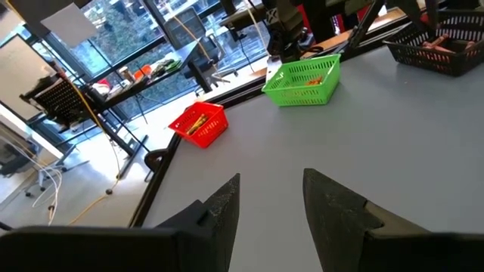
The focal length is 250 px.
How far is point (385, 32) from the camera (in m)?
0.58
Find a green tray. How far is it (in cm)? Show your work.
Location: (288, 91)
Edges: (266, 84), (339, 78)
Apparent size = √((339 - 266)² + (84 - 78)²) = 73 px
True size ≈ 16.1 cm
Depth = focal length · true size / apparent size = 250 · 16.1 / 73 = 55.1 cm
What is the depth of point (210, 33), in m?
3.10
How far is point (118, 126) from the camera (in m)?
3.28
